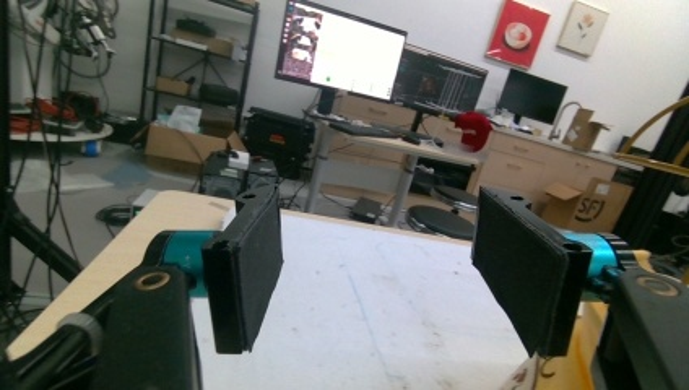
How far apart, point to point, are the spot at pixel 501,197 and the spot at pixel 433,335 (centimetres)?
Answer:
23.4cm
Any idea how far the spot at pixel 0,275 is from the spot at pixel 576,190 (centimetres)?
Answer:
342.4cm
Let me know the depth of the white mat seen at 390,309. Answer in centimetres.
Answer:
31.7cm
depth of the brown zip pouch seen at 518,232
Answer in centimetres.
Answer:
This image doesn't seem to have a brown zip pouch in it.
